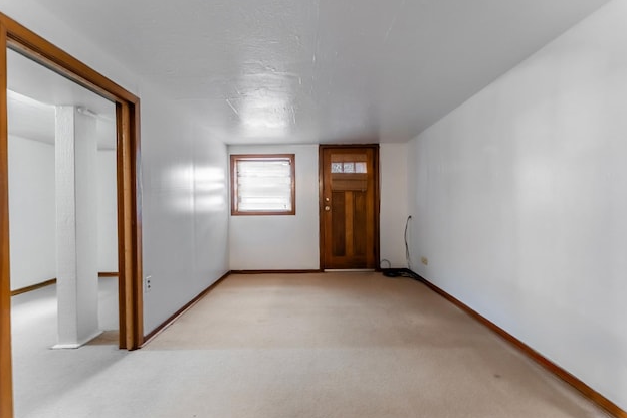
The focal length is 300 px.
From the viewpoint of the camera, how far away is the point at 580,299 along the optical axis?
69.9 inches

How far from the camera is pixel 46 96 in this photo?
237 centimetres

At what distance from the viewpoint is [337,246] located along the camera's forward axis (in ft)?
16.8

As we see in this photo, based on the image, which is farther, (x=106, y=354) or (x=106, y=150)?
(x=106, y=150)

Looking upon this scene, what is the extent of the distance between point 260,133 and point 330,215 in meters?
1.79

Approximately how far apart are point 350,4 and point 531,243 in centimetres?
200

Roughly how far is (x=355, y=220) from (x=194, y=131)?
9.37 ft

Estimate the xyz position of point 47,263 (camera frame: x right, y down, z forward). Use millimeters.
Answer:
(-3912, 807, 4401)

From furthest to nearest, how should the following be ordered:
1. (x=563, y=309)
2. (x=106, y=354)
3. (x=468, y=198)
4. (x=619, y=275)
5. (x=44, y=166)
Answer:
1. (x=44, y=166)
2. (x=468, y=198)
3. (x=106, y=354)
4. (x=563, y=309)
5. (x=619, y=275)

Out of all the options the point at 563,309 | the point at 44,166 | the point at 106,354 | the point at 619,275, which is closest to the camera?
the point at 619,275

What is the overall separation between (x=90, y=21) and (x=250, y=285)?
11.2 feet

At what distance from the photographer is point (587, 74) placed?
5.71 feet

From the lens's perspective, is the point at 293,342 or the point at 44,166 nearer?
the point at 293,342

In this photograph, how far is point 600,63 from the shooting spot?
65.3 inches

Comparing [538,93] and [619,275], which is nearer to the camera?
[619,275]

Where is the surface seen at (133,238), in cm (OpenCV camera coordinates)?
(-140, 23, 233)

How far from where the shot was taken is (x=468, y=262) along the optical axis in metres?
3.08

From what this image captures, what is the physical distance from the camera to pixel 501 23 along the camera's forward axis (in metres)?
1.72

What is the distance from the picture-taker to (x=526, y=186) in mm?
2247

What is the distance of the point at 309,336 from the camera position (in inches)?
101

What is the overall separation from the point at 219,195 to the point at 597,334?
4.24 m

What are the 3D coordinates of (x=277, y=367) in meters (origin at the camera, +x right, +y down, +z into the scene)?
(-0.25, 1.08, 2.05)

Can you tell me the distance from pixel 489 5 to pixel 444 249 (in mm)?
2703
